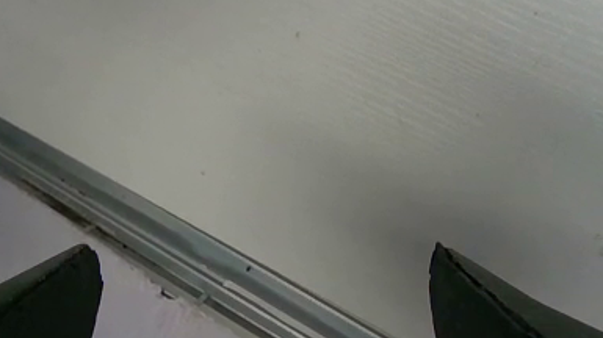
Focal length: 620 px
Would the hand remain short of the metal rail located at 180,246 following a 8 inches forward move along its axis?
no

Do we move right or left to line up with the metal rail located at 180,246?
left

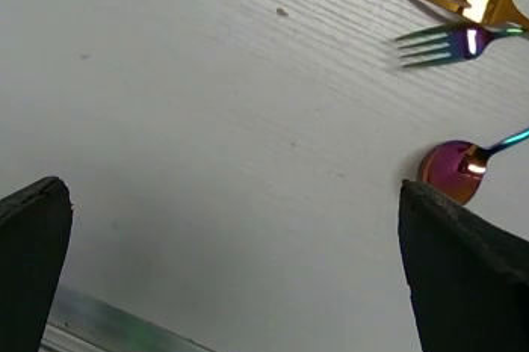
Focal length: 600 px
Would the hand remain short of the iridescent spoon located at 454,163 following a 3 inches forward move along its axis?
yes

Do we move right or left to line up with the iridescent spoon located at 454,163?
right

